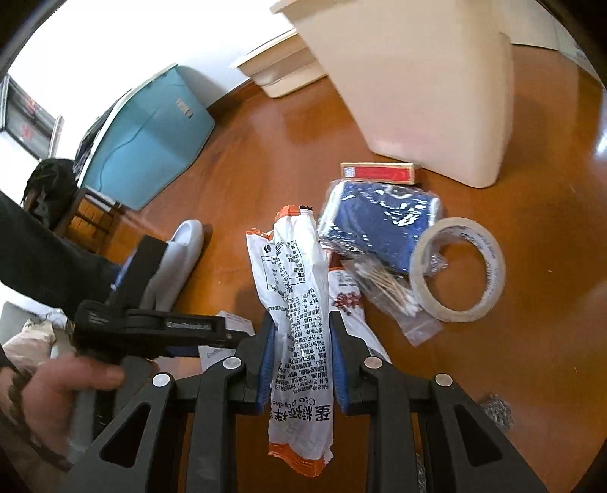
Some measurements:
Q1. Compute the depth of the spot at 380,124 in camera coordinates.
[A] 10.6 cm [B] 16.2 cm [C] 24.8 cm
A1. [C] 24.8 cm

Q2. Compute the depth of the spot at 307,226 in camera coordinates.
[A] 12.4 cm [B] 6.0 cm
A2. [A] 12.4 cm

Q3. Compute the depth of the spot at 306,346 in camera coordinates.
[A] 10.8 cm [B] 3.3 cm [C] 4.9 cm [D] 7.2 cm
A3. [A] 10.8 cm

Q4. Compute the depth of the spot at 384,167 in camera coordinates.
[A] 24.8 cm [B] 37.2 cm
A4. [A] 24.8 cm

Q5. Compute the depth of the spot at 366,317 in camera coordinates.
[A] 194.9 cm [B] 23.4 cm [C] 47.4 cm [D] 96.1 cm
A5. [B] 23.4 cm

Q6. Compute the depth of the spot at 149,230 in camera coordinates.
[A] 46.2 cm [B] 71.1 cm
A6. [B] 71.1 cm

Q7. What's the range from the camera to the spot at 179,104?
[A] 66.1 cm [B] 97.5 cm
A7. [A] 66.1 cm

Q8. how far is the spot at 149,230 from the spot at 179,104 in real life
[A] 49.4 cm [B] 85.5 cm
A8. [A] 49.4 cm

